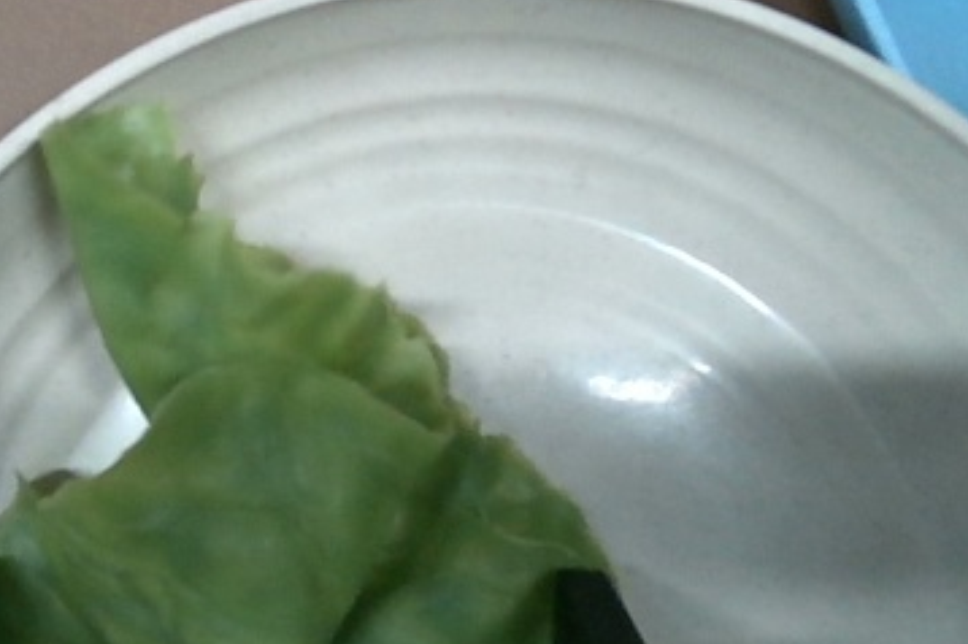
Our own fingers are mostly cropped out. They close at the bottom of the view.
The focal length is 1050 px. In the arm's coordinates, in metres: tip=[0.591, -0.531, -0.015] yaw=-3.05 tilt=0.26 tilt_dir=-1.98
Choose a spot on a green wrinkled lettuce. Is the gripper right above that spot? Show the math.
Green wrinkled lettuce: pixel (271, 631)
Where the gripper would land: (272, 627)
Error right in the picture ≈ -0.002 m
Error up in the picture ≈ 0.008 m
Picture right, in the arm's axes = (cos(yaw), sin(yaw)) = (cos(-3.05), sin(-3.05)) = (-0.996, -0.091)
Picture up, in the arm's axes = (-sin(yaw), cos(yaw)) = (0.091, -0.996)
Move = error right * picture right + error up * picture up = -0.002 * (-0.996, -0.091) + 0.008 * (0.091, -0.996) = (0.003, -0.008) m
Goal = tip + move = (0.591, -0.531) + (0.003, -0.008) = (0.594, -0.539) m
Length of the move = sqrt(0.003^2 + (-0.008)^2) = 0.009 m
Lined up (within 0.02 m)? 0.009 < 0.02, so yes
